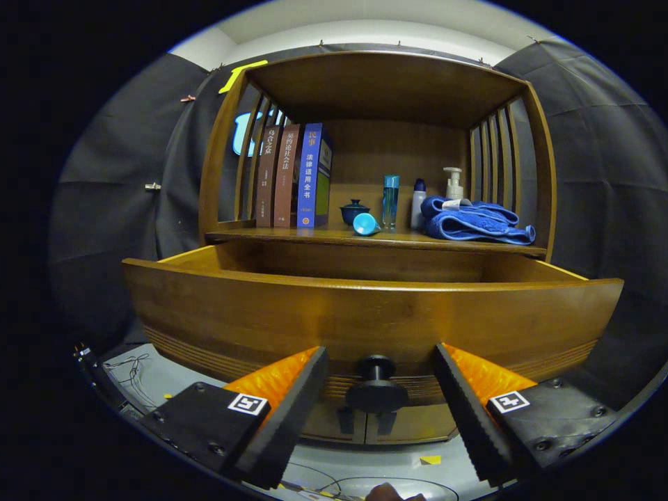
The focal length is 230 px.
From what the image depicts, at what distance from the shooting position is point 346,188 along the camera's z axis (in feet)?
2.026

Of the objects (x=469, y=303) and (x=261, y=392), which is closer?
(x=261, y=392)

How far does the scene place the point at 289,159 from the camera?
18.07 inches

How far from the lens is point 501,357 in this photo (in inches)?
4.97

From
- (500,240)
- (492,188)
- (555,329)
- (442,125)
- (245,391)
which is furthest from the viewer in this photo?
(442,125)

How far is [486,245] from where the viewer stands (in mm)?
254

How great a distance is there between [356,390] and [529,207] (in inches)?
41.63

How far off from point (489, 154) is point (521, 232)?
0.325m

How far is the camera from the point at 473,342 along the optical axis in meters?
0.129

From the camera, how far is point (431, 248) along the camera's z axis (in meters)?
0.265

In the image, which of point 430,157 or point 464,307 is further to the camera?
point 430,157

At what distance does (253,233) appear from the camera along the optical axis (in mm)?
326

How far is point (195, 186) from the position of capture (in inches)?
39.79

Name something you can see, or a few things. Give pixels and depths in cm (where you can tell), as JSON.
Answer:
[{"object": "tall blue bottle", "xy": [390, 201], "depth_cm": 51.6}, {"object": "dark lidded teapot", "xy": [355, 210]}, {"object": "folded blue towel", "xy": [479, 224], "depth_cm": 28.5}, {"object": "countertop", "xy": [318, 235], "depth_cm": 31.4}]

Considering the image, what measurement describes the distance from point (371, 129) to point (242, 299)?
0.640 m

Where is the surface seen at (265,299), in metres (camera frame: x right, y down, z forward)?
(-0.048, 0.037, 0.148)

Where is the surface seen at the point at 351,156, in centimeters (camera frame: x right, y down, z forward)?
(3.7, -30.7, 60.2)

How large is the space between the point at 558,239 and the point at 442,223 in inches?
30.98
